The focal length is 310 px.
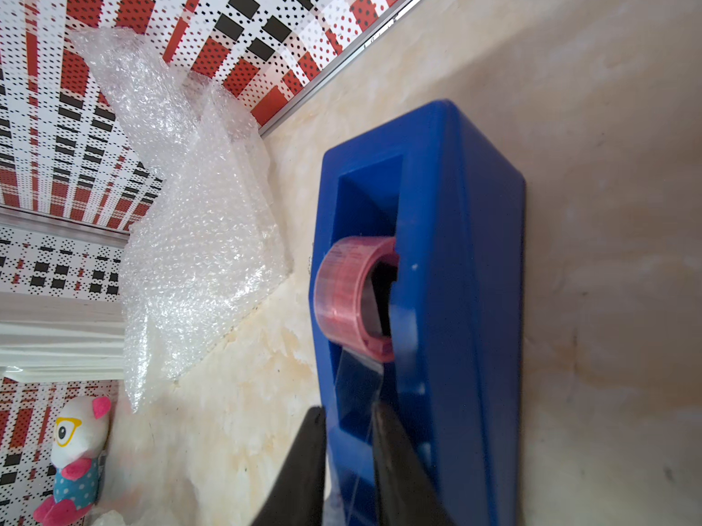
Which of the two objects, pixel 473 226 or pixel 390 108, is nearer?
pixel 473 226

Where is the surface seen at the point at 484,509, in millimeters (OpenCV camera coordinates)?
(41, 72, 97)

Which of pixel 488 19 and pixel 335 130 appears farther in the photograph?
pixel 335 130

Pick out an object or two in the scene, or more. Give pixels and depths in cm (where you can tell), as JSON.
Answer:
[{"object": "red roll", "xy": [349, 297], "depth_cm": 8.9}, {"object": "blue dispenser", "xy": [449, 272], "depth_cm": 8.7}, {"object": "clear strip", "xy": [358, 382]}]

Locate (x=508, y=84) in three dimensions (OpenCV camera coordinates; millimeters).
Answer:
(77, -82, 150)

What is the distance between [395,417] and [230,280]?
0.699 feet

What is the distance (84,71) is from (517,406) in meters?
0.49

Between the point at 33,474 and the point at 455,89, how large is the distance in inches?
37.96

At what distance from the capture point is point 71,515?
0.53m

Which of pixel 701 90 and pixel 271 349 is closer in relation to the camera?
pixel 701 90

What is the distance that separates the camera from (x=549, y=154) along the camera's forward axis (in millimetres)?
129

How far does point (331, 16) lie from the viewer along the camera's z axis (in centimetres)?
27.3

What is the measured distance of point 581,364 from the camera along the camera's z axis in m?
0.11

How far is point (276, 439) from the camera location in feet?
0.76

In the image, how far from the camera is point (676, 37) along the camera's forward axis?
108mm

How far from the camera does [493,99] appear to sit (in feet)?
0.50

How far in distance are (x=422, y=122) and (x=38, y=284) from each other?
35.89 inches

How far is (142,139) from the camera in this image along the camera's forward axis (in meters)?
0.36
